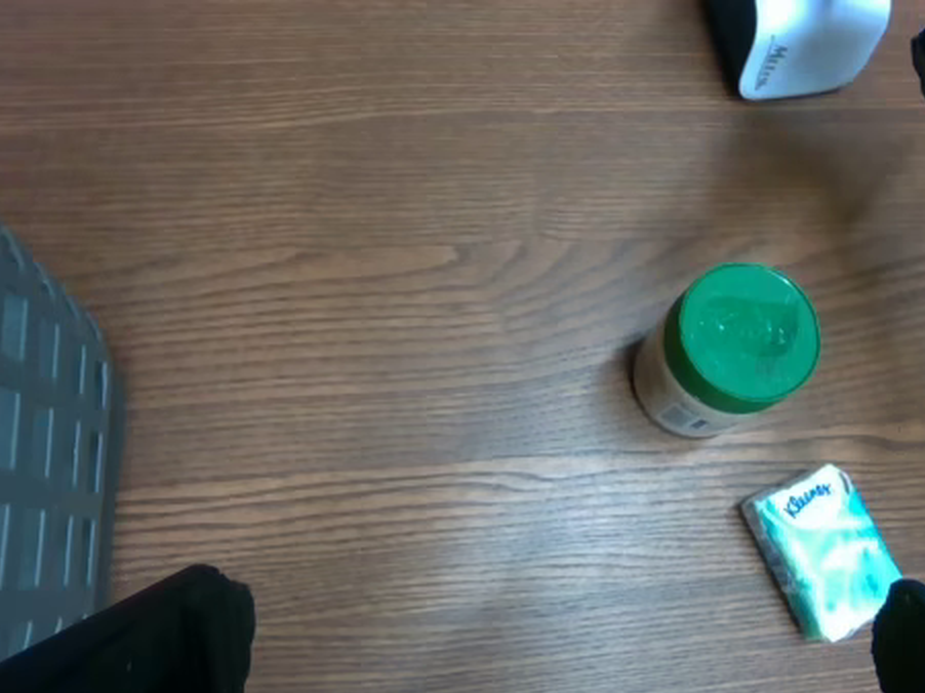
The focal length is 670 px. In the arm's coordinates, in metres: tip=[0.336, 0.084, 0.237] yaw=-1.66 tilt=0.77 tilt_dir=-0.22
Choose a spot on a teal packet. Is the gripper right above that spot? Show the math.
Teal packet: pixel (829, 560)
Where the gripper would land: (492, 587)
Offset right in the image ≈ 0.163 m
Offset up in the image ≈ 0.013 m
Image right, in the arm's axes = (cos(yaw), sin(yaw)) = (cos(-1.66), sin(-1.66)) = (-0.089, -0.996)
Image up, in the arm's axes = (-sin(yaw), cos(yaw)) = (0.996, -0.089)
Move = offset right × image right + offset up × image up = 0.163 × (-0.089, -0.996) + 0.013 × (0.996, -0.089) = (-0.002, -0.164) m
Target = tip + move = (0.336, 0.084) + (-0.002, -0.164) = (0.334, -0.080) m
Length of the move = √((-0.002)² + (-0.164)²) = 0.164 m
Lined up (within 0.02 m)? 0.164 ≥ 0.02, so no
